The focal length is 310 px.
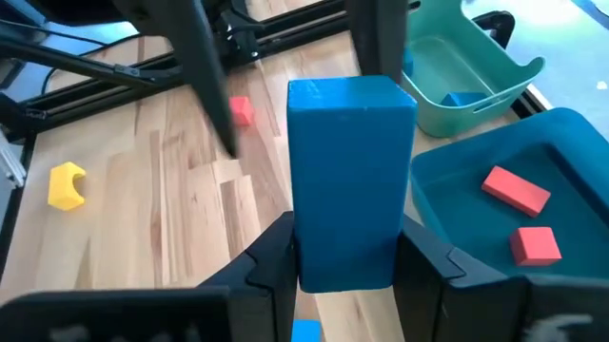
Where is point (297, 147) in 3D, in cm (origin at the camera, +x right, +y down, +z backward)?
(-0.3, -0.6, -7.4)

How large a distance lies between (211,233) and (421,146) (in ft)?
0.962

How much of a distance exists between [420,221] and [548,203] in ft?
0.465

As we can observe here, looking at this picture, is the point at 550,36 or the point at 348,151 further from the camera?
the point at 550,36

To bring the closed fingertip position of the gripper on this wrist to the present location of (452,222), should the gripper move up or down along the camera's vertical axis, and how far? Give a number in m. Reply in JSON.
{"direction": "down", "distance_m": 0.040}

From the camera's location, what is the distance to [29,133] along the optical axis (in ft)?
1.741

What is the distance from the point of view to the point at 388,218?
8.4 cm

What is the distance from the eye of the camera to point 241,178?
1.398 feet

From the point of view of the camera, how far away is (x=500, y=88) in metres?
0.409

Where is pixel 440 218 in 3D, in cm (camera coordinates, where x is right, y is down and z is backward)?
(14.9, 5.4, -35.4)

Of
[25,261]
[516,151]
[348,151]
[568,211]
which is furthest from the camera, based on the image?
[25,261]

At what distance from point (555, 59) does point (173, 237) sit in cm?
183.6

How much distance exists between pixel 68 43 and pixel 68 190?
15.48 inches

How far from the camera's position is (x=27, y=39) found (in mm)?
431

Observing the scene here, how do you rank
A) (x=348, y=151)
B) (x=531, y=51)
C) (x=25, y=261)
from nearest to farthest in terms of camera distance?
(x=348, y=151), (x=25, y=261), (x=531, y=51)

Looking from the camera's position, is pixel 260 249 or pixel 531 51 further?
pixel 531 51

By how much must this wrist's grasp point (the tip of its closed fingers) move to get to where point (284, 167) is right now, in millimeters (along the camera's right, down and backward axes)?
(-47, -24, -314)

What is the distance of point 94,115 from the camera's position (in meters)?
0.538

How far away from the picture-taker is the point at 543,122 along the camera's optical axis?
33.5 cm

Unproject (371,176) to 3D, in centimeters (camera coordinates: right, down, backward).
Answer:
(1.5, 0.1, -7.8)

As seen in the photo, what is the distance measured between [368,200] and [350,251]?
18 mm

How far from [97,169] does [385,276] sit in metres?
0.524

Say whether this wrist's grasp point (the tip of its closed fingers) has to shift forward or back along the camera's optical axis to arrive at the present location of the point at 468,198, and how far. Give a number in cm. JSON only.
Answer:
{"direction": "forward", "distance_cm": 25.2}

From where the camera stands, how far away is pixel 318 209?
8.2 cm

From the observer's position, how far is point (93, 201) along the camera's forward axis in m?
0.447

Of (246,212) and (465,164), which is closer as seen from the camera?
(465,164)

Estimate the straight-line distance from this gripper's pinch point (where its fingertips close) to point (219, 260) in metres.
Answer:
0.305
